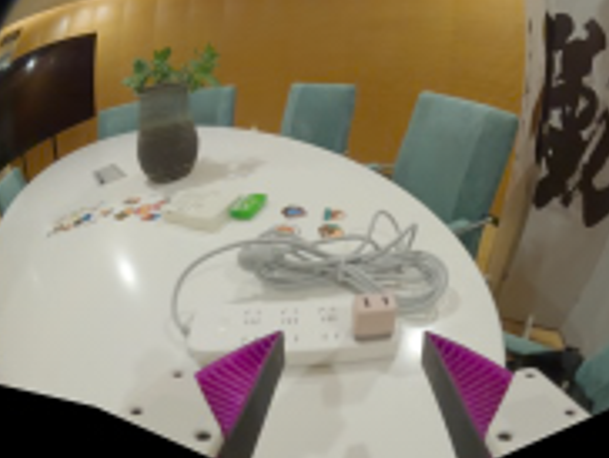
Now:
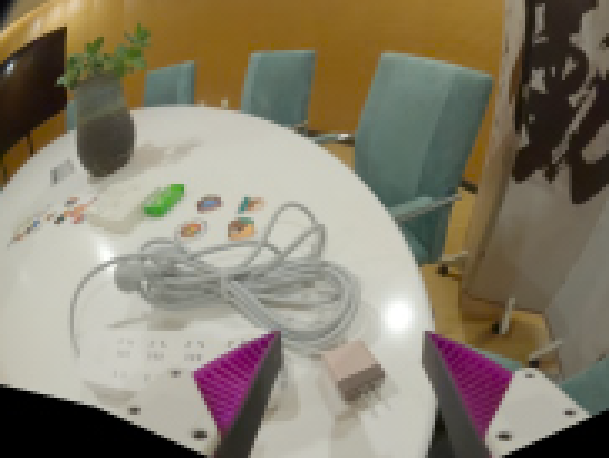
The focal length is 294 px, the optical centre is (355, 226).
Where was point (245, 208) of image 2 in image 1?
[330, 217]
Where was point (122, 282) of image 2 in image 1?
[247, 262]
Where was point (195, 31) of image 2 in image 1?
[227, 56]
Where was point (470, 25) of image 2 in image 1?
[491, 63]
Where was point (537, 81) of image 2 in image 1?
[554, 119]
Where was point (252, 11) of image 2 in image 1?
[284, 41]
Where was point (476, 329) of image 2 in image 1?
hidden
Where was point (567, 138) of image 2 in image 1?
[579, 168]
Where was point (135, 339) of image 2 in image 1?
[263, 309]
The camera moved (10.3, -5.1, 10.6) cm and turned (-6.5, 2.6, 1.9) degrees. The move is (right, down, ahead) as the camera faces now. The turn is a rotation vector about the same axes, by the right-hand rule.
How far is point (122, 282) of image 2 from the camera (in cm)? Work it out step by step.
Match in image 1: (247, 262)
Lens distortion: too large to triangulate
Depth ≈ 23.1 cm
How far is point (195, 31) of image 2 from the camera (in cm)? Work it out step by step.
Match in image 1: (227, 56)
Lens distortion: too large to triangulate
Depth ≈ 231.6 cm
